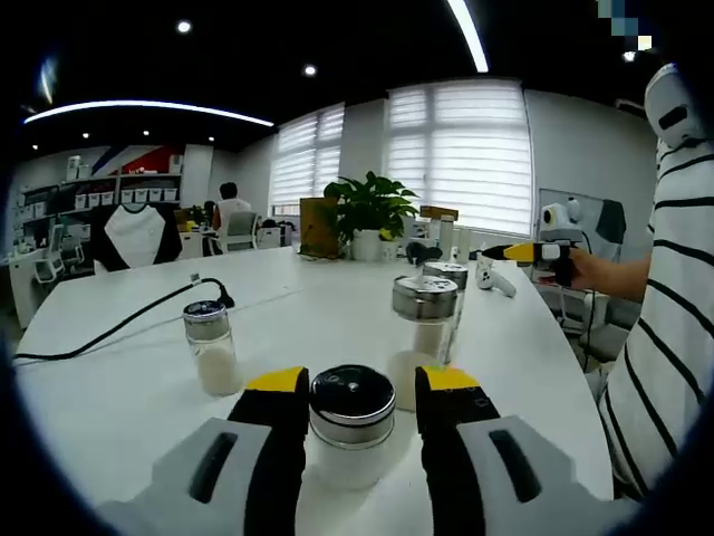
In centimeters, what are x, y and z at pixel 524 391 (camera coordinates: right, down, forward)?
(18.3, 14.4, 19.3)

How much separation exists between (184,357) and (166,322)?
12.7 centimetres

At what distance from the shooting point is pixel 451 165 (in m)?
2.19

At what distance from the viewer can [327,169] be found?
123.19 inches

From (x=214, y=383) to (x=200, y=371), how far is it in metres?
0.02

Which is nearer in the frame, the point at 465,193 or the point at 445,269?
the point at 445,269

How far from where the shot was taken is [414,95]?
224.2 cm

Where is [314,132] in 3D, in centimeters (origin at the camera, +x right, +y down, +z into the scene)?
(-79.5, -208.2, 319.9)

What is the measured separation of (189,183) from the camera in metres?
3.48

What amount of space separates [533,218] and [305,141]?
11.042ft

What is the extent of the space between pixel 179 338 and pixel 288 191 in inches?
148.41

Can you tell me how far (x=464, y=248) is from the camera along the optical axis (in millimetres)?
1055

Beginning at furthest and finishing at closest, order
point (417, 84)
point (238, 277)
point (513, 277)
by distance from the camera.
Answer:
1. point (417, 84)
2. point (513, 277)
3. point (238, 277)

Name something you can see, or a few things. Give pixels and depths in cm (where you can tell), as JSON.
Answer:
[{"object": "bottle", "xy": [350, 424], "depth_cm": 9.0}, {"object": "white table", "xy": [100, 391]}]

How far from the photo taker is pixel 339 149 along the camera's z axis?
2.95 meters

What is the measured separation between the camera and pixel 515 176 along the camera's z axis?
6.065 feet

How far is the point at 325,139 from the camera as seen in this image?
10.128 ft

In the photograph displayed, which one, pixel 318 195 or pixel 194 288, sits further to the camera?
pixel 318 195
